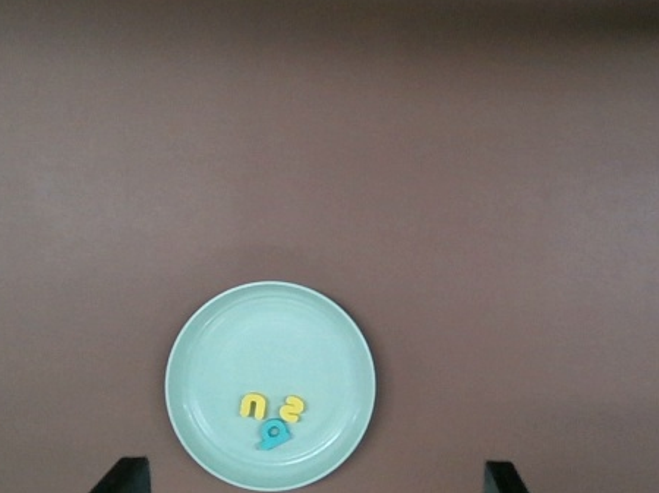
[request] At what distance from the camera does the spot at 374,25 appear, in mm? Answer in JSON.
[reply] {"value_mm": 577}
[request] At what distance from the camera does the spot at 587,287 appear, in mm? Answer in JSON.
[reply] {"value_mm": 549}
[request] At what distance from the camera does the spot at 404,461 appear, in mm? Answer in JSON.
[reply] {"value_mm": 546}
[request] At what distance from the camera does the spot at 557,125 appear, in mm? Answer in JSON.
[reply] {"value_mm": 561}
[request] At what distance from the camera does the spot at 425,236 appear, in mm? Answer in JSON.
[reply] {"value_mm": 560}
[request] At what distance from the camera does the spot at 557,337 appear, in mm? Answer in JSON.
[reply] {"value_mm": 547}
